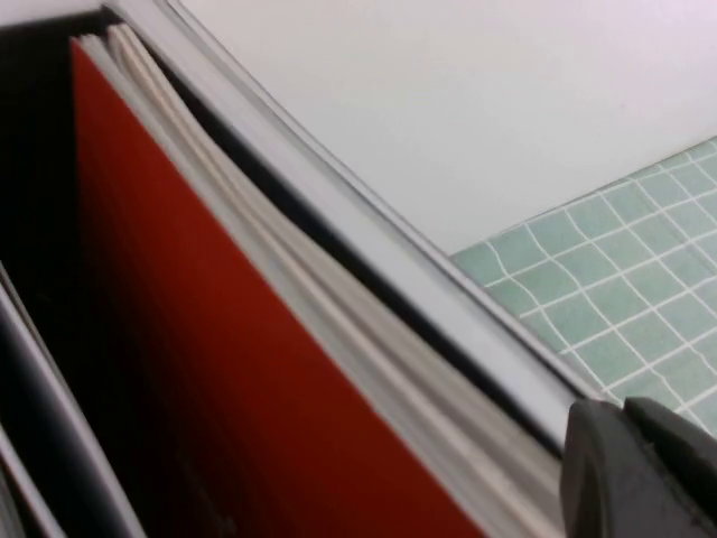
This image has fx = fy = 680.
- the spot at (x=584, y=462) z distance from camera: 104 millimeters
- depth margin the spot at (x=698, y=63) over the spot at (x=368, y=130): 224 millimeters
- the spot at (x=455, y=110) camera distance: 463 millimeters
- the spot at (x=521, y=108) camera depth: 514 millimeters
